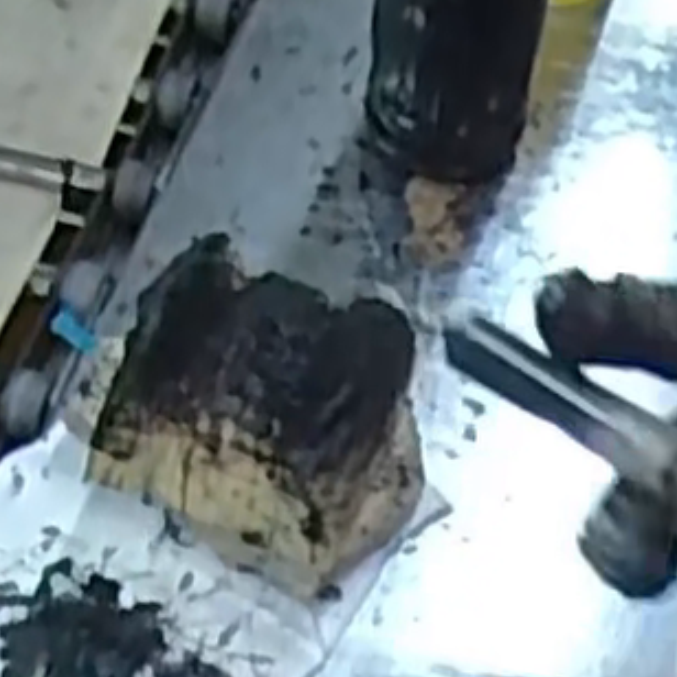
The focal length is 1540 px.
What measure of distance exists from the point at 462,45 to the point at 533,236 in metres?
0.084

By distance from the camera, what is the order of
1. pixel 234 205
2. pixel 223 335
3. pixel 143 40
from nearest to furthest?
1. pixel 223 335
2. pixel 234 205
3. pixel 143 40

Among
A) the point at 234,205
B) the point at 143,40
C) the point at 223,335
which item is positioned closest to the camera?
the point at 223,335

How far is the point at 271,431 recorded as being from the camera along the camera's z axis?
463 millimetres

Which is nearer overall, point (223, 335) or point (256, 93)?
point (223, 335)

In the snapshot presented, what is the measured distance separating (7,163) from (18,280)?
6.9cm

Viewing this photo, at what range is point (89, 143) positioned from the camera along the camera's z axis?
665 millimetres

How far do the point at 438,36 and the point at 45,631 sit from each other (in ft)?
0.804

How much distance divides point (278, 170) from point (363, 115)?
0.044 m

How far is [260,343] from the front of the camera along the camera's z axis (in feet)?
1.563

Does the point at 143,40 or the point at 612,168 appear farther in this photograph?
the point at 143,40

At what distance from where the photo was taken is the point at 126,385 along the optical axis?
0.456 metres

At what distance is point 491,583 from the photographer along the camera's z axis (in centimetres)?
50.8

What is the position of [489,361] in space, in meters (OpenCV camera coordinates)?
(0.040, 0.006, 0.418)

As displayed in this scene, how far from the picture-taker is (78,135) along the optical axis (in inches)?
26.21

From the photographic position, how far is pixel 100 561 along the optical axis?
0.503 metres

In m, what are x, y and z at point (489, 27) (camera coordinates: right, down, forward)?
(0.052, -0.109, 0.549)

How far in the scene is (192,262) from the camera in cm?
47.6

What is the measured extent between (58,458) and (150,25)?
0.872 feet

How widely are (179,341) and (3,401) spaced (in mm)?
143

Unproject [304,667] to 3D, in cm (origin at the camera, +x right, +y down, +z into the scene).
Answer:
(-1.1, 10.4, 48.3)

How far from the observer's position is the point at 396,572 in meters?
0.506
